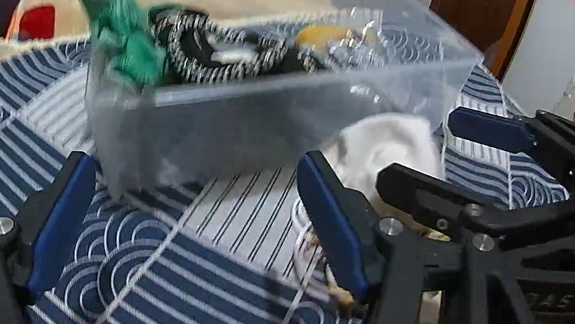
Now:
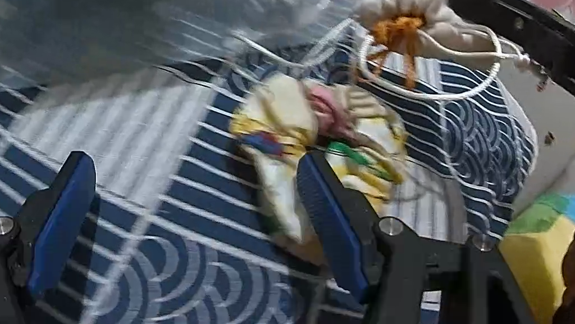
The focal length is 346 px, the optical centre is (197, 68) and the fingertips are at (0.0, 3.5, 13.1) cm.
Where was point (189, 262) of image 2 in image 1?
[335, 322]
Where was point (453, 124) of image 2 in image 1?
[518, 198]
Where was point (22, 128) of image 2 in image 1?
[187, 219]
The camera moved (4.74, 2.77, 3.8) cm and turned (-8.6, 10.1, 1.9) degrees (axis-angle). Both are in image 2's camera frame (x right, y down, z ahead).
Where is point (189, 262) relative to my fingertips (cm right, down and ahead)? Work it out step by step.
In image 1: (335, 322)
Lens distortion: too large to triangulate
Depth: about 11.3 cm
Right of the camera: about -0.3 cm
Down from the camera: about 7.1 cm
From the fingertips = (right, down, depth) - fingertips = (-0.3, 7.1, 11.3) - (0.0, 3.5, 13.1) = (-0.3, 3.6, -1.8) cm
Between the fingers? no
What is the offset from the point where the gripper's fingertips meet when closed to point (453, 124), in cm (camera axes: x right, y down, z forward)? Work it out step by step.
In image 1: (518, 198)
Lens distortion: too large to triangulate
Depth: about 17.9 cm
Right of the camera: about 16.8 cm
Down from the camera: about 3.6 cm
From the fingertips = (right, down, depth) - fingertips = (16.8, 3.6, 17.9) - (0.0, 3.5, 13.1) = (16.8, 0.1, 4.8) cm
Between the fingers? no
